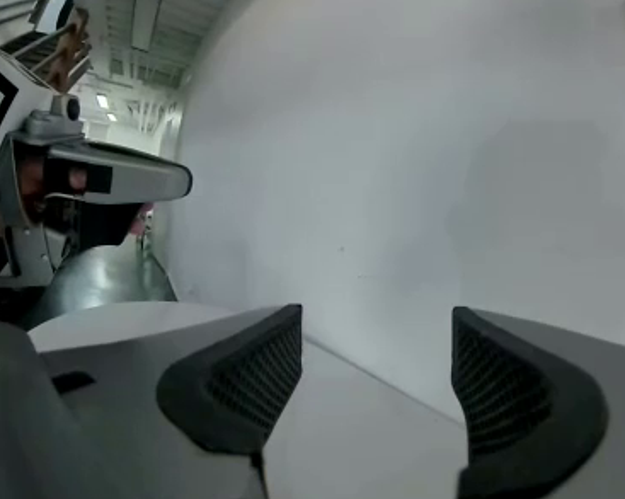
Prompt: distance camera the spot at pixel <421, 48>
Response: 321 millimeters

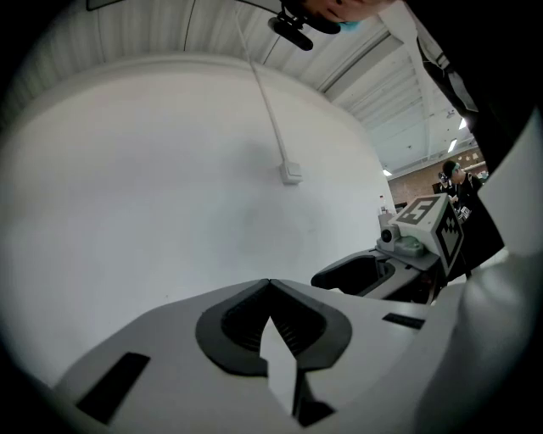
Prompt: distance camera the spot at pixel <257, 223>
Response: 438 millimeters

